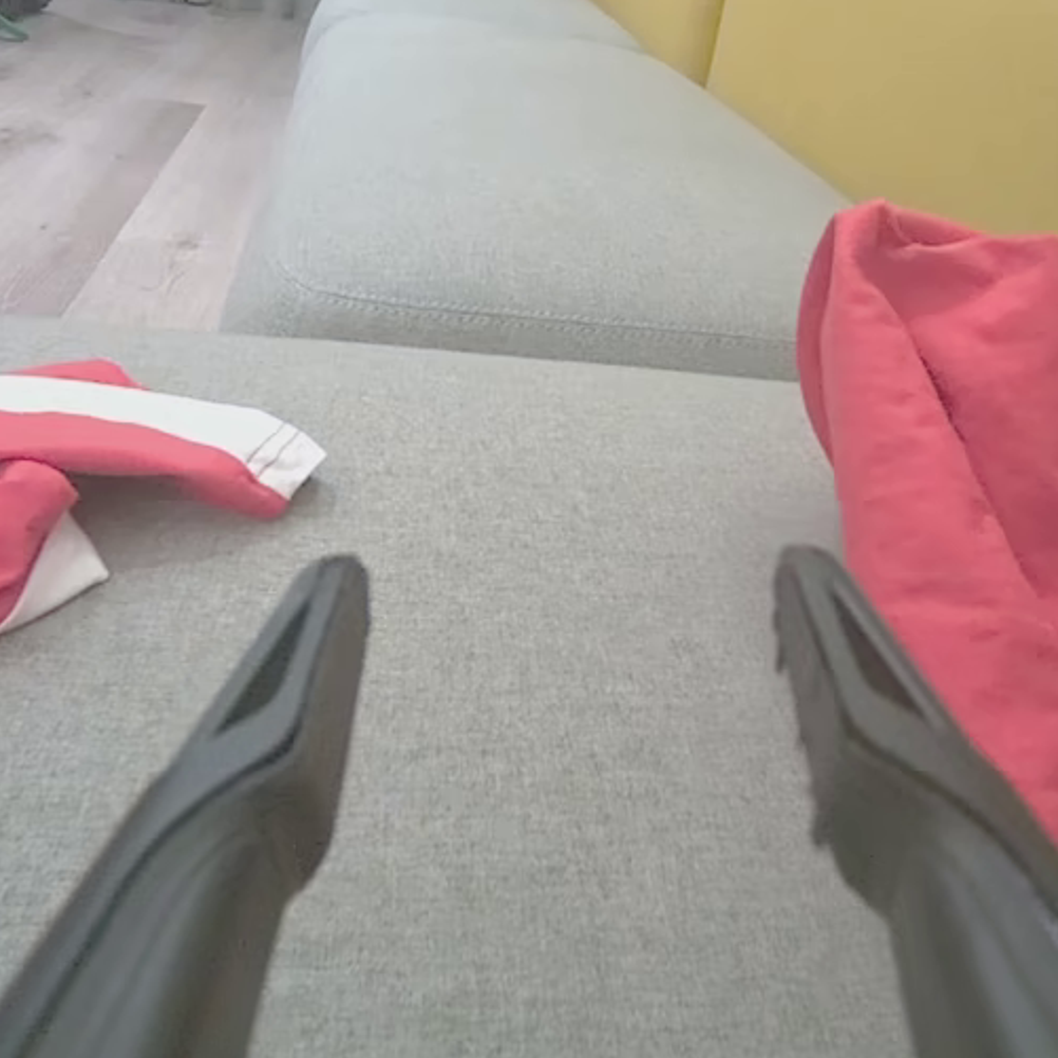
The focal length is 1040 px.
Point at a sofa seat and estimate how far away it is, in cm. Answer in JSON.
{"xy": [539, 203], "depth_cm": 73.9}
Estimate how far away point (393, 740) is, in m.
0.260
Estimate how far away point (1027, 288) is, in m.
0.267
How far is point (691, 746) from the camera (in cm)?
27.4
